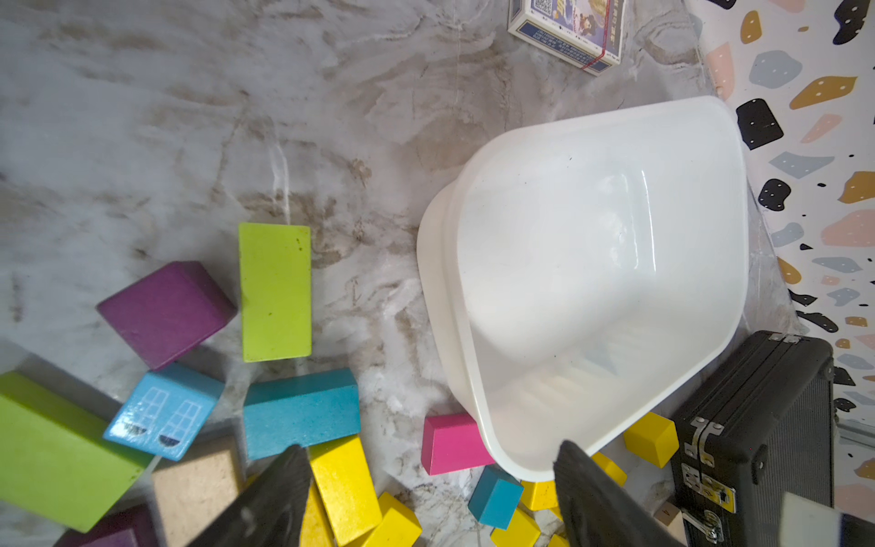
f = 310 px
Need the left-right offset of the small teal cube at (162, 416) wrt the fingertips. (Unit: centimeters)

11.0 left

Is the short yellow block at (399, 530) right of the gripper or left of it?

left

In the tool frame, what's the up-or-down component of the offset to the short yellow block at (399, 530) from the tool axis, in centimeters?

11.2 down

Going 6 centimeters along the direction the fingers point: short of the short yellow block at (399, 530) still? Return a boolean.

false

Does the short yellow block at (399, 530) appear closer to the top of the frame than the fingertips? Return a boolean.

false

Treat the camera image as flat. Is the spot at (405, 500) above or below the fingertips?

below

